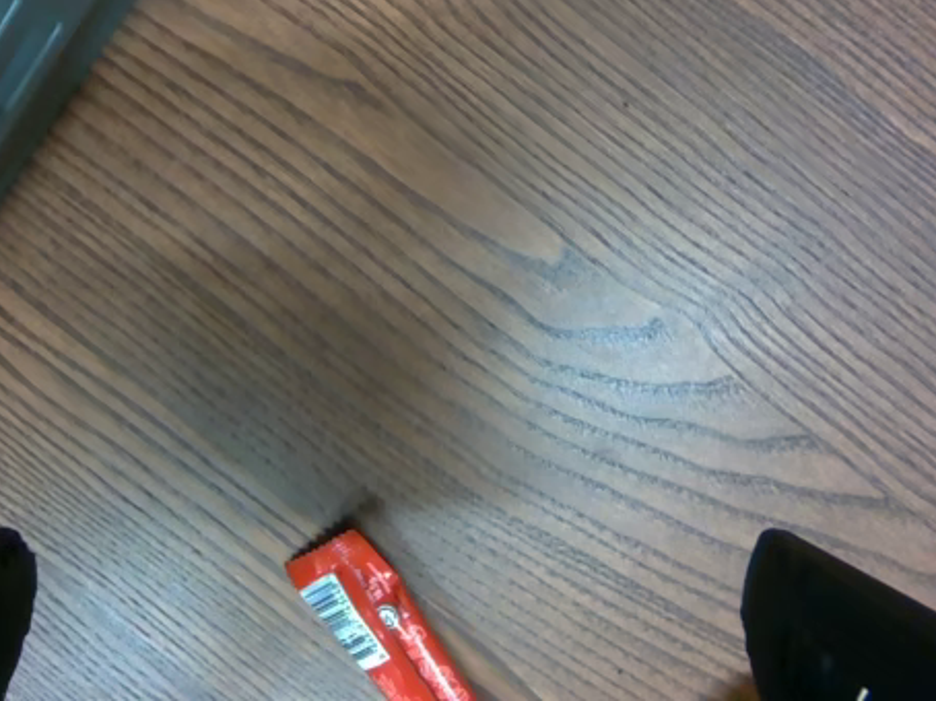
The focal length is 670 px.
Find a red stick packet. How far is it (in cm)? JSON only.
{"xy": [343, 576], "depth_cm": 21.7}
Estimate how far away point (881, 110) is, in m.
0.210
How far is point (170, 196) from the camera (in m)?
0.220
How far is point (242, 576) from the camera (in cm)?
23.0
